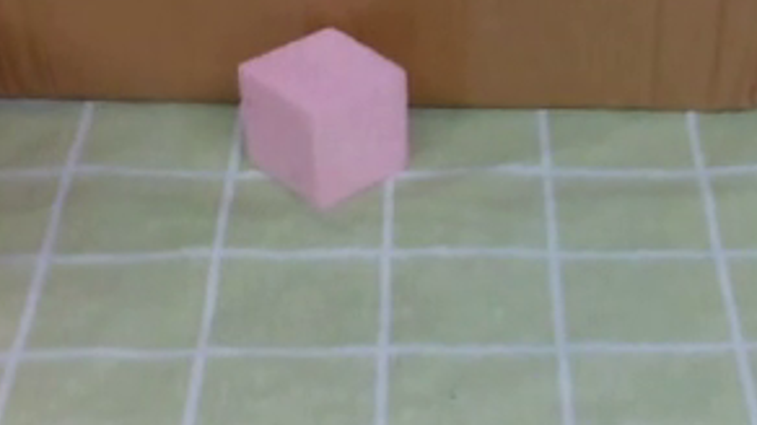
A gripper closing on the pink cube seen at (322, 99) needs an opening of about 54 mm.
